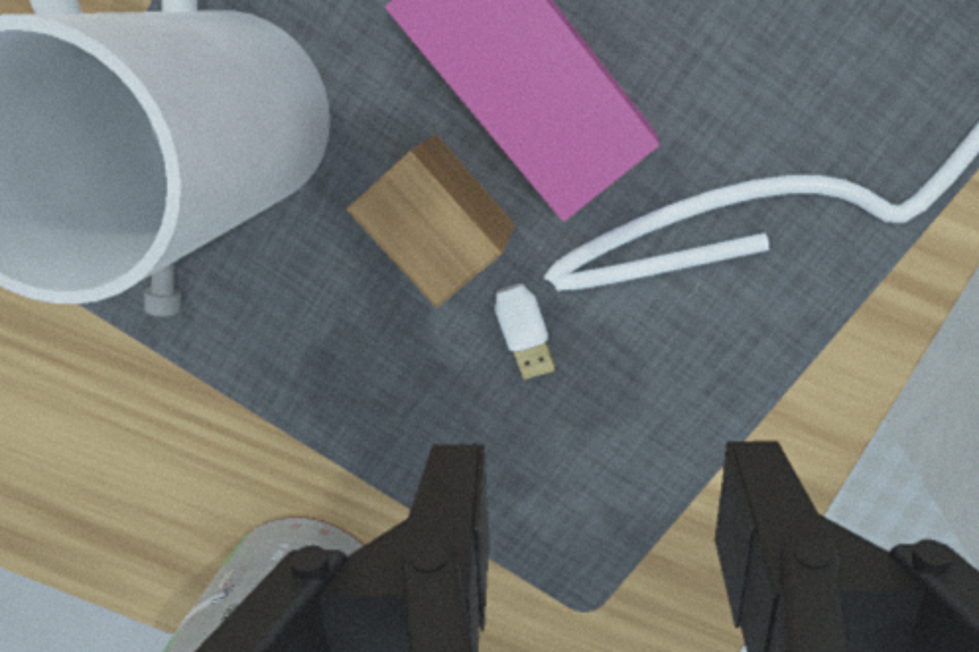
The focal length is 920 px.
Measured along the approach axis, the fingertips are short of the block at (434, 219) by 0.146 m.
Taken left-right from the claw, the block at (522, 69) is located 0.014 m left.
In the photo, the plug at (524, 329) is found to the left of the gripper.
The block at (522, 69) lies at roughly 0.275 m from the camera.
